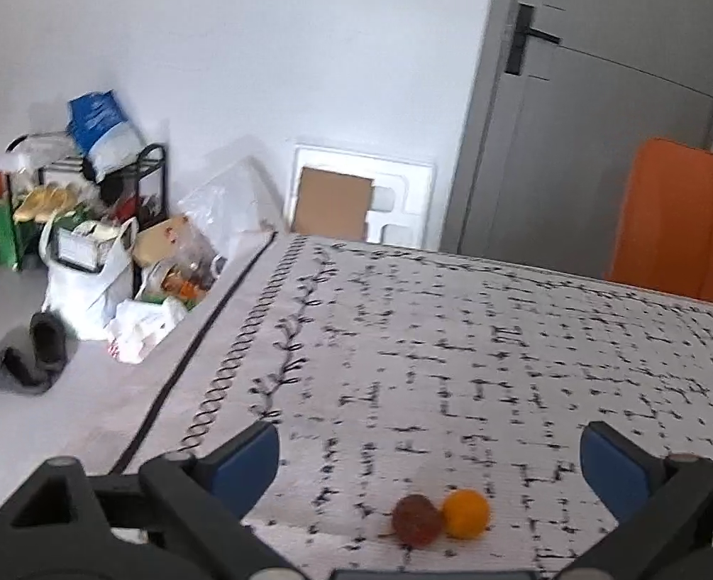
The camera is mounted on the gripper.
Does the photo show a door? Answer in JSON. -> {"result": true}
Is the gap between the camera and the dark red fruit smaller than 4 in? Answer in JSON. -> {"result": false}
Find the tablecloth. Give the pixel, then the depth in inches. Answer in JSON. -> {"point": [509, 341], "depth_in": 16.1}
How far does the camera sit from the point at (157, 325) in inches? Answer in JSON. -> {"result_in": 54.7}
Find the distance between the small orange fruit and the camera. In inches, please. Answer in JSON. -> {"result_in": 9.2}
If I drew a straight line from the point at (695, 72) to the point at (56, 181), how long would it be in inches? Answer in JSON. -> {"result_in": 91.7}
